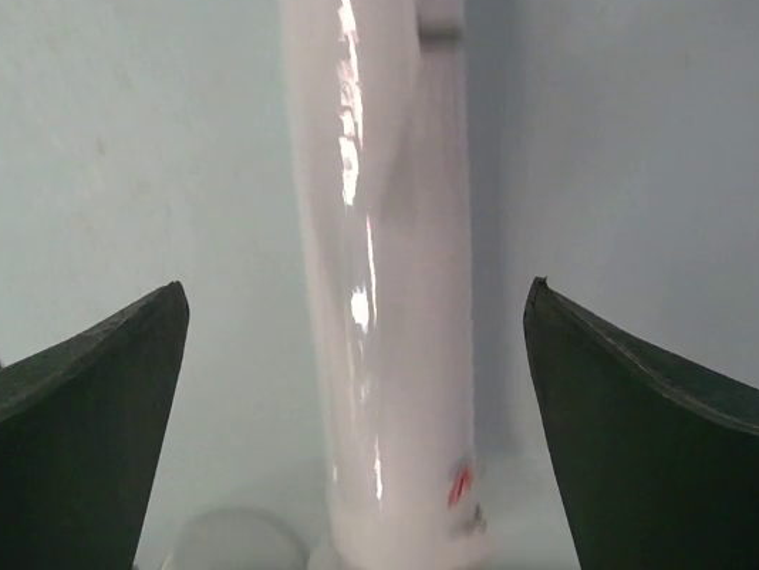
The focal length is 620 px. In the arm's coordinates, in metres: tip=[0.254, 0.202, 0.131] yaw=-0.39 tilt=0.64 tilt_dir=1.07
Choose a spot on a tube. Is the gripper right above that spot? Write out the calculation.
Tube: at (377, 172)
Spot straight below the gripper: (340, 232)
Offset right in the image ≈ 0.012 m
Offset up in the image ≈ 0.022 m
Image right, in the arm's axes = (cos(yaw), sin(yaw)) = (cos(-0.39), sin(-0.39)) = (0.925, -0.380)
Image up, in the arm's axes = (-sin(yaw), cos(yaw)) = (0.380, 0.925)
Move = offset right * image right + offset up * image up = 0.012 * (0.925, -0.380) + 0.022 * (0.380, 0.925) = (0.019, 0.016) m
New position = tip + move = (0.254, 0.202) + (0.019, 0.016) = (0.273, 0.218) m
Distance to move = sqrt(0.019^2 + 0.016^2) = 0.025 m
Lined up (within 0.02 m)? 0.025 >= 0.02, so no
